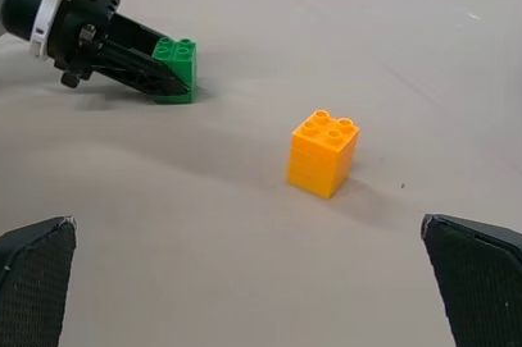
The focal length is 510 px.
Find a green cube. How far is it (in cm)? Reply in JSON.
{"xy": [175, 59], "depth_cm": 38.7}
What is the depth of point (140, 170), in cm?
33.2
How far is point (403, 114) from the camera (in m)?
0.396
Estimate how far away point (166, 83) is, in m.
0.384
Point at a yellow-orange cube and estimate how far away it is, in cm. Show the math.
Position in the image: (325, 151)
Endpoints: (306, 191), (334, 116)
Span in pixels = √((334 - 306)² + (191 - 116)²) = 80 px
True span ≈ 4.9 cm
Depth = focal length · true span / span in pixels = 510 · 4.9 / 80 = 31.2 cm
